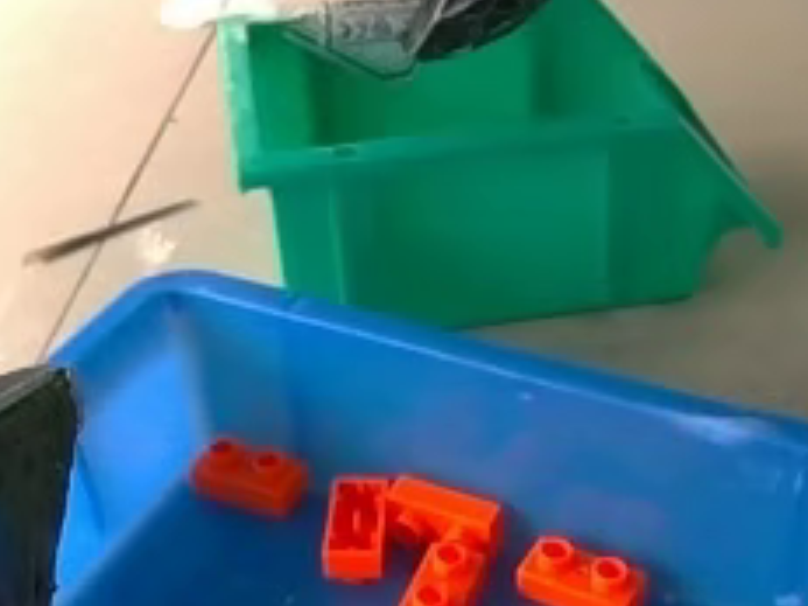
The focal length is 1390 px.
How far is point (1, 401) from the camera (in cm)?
8.8
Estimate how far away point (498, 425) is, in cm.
32.6
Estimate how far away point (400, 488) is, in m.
0.343
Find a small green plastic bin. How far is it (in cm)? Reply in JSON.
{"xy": [592, 194], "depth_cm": 39.5}
